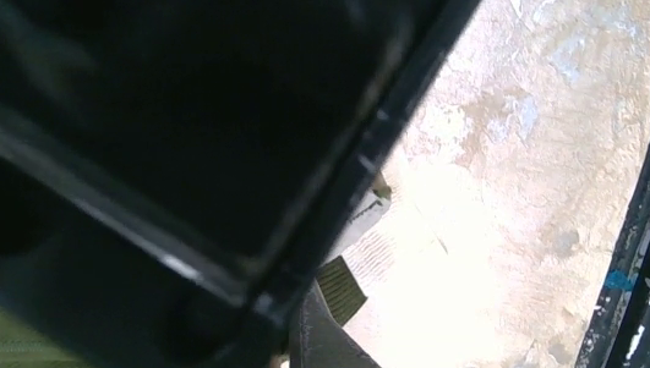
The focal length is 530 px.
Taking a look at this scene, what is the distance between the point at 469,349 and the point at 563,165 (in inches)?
3.65

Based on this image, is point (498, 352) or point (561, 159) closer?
point (561, 159)

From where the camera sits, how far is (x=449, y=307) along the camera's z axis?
234 mm

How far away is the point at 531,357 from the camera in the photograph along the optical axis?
0.814 feet

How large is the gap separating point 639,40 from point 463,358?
15.3cm

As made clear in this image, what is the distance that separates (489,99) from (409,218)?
0.184 ft

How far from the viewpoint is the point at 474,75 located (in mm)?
202

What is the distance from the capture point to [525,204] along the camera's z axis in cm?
22.2

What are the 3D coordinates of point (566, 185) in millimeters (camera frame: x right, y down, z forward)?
(100, 1, 221)

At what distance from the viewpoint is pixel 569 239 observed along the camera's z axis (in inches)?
9.03

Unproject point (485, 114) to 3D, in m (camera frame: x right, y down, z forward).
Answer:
(0.062, -0.027, 0.207)

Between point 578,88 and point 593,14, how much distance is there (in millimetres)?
28

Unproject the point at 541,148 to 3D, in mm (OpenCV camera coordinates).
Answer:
(87, -14, 214)

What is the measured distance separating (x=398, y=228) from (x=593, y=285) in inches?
3.81

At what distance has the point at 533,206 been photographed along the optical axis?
22.2 centimetres

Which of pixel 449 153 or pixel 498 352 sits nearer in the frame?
pixel 449 153

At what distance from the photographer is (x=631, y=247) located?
0.235 metres

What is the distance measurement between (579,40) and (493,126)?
4.4 centimetres

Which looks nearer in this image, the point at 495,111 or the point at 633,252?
the point at 495,111

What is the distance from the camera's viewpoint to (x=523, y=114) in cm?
20.9

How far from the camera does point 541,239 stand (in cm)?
22.8
